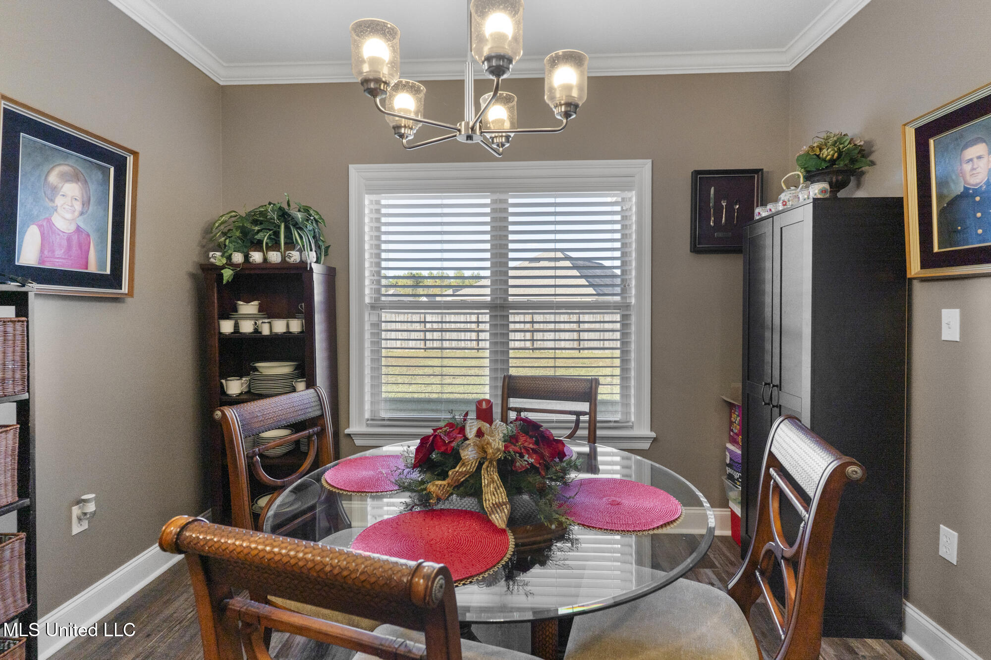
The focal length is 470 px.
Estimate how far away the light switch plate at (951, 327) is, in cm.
169.6
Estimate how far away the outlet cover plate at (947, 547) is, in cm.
170.6
